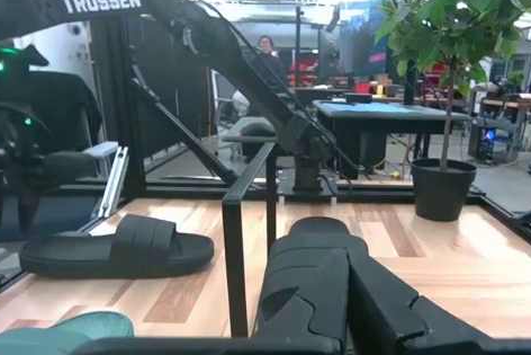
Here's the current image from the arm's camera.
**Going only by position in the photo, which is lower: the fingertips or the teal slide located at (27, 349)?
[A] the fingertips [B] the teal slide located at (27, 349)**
B

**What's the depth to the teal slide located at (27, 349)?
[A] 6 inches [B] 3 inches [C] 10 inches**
C

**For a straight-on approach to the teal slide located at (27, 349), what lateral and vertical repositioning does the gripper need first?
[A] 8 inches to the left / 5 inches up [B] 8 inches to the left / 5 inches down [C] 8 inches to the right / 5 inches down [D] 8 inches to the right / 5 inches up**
B

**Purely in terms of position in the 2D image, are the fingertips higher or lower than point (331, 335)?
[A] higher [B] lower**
A

